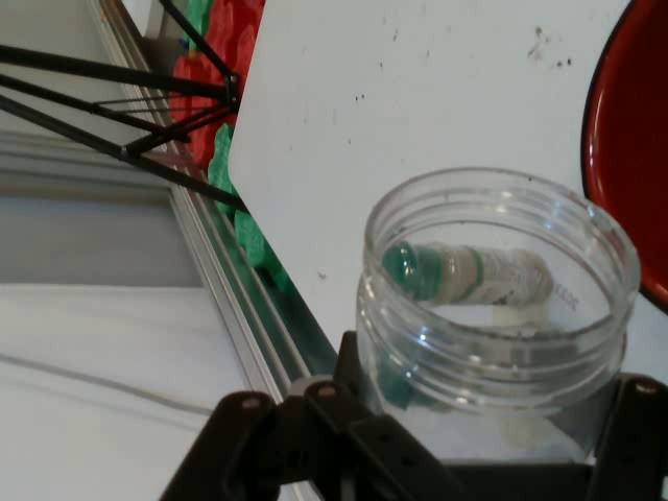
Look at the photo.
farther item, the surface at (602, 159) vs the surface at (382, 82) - the surface at (382, 82)
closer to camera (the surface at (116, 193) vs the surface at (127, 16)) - the surface at (116, 193)
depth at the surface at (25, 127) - 1.194 m
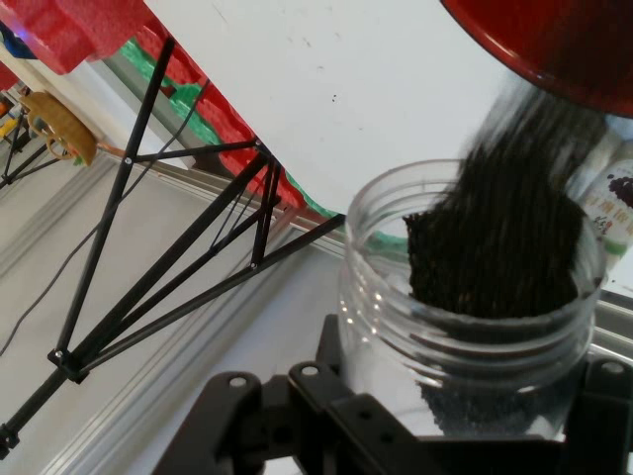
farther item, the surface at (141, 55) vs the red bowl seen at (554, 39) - the surface at (141, 55)
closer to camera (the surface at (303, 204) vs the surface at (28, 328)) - the surface at (303, 204)
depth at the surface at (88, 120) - 1.843 m
